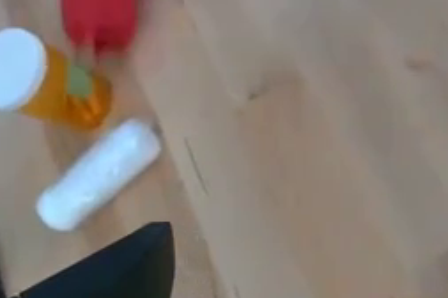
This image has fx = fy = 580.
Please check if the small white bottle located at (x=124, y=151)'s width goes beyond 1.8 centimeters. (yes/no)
Yes.

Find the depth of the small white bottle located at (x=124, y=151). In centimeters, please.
32.3 centimeters.

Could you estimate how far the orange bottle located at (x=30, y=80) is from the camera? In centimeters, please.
30.3 centimeters.

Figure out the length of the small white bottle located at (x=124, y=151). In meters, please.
0.082 meters.

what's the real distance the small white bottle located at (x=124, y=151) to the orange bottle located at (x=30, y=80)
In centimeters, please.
6.1 centimeters.

